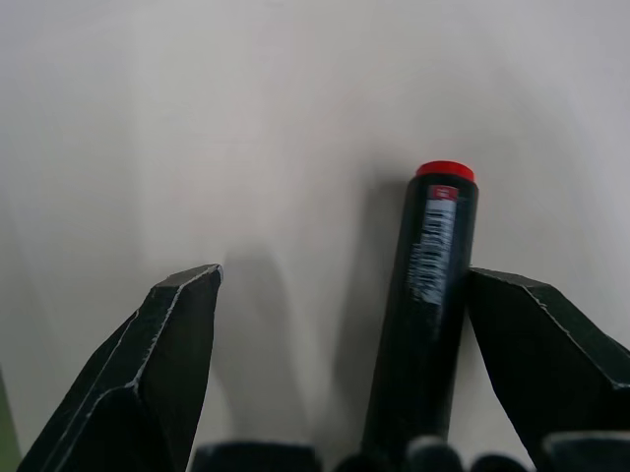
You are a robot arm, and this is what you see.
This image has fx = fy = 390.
depth from camera for the surface at (411,328)
Answer in cm. Tell me briefly. 8.6cm, roughly.
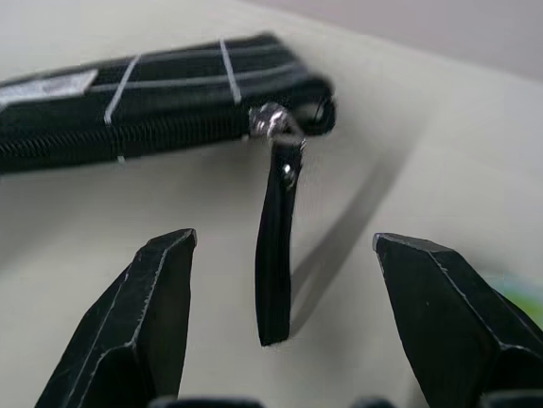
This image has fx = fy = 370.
depth from camera for the surface at (98,121)
Answer in cm. Tell me briefly. 12.1cm, roughly.
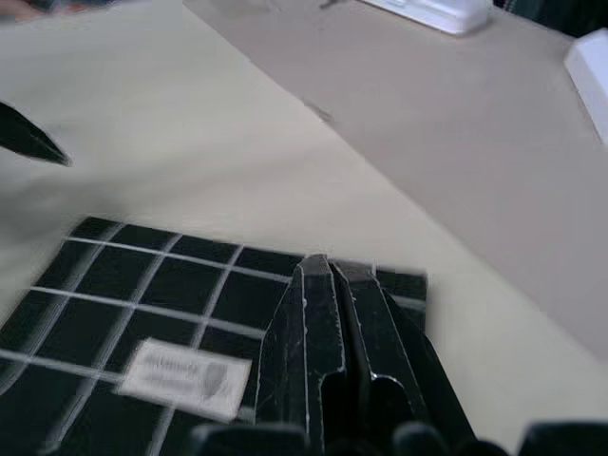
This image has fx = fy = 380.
depth from camera for the surface at (233,342)
Answer in cm. Tell me briefly. 17.8cm, roughly.
